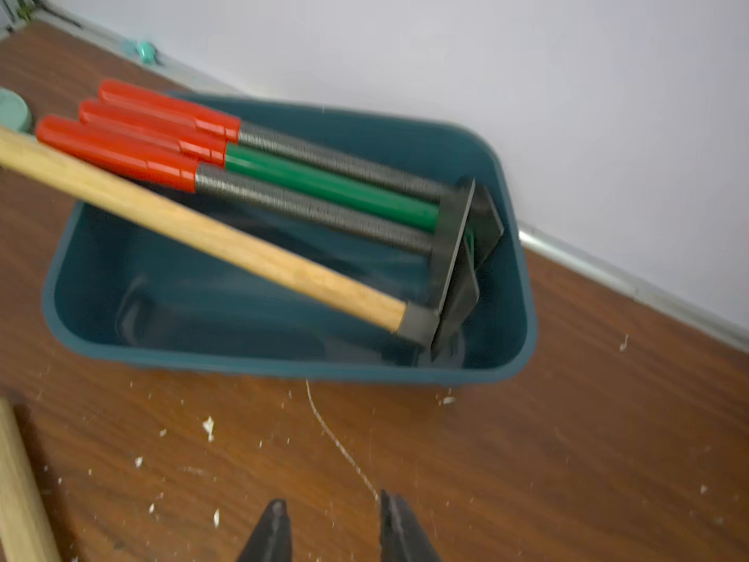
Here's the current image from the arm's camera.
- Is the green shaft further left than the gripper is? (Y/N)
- Y
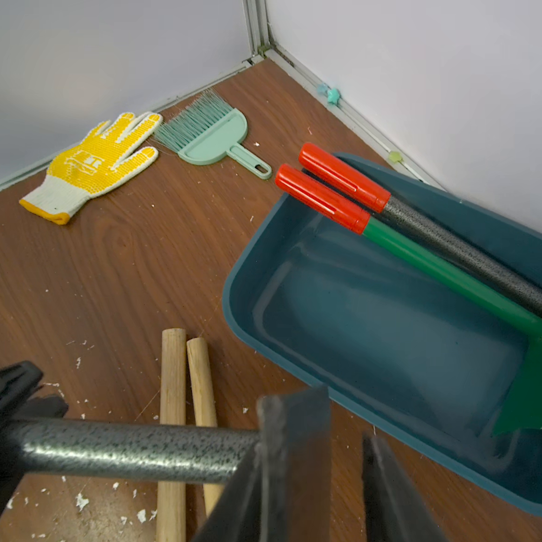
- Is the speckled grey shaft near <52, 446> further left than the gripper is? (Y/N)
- Y
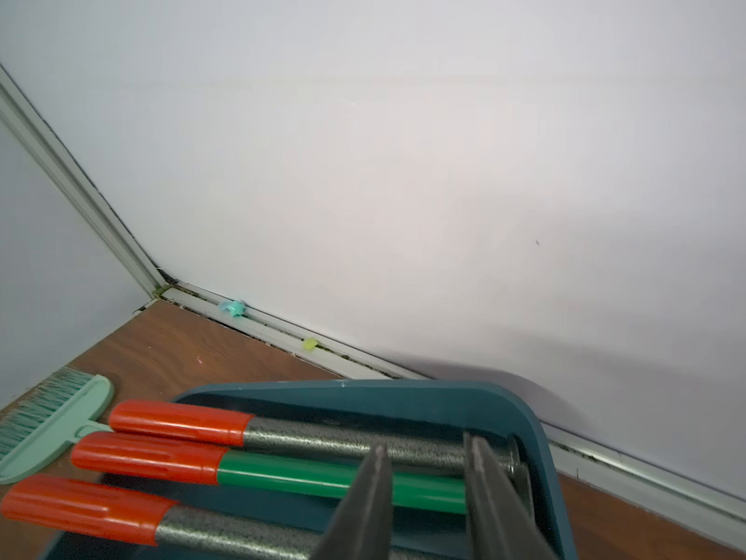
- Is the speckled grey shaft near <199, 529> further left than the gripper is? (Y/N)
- Y
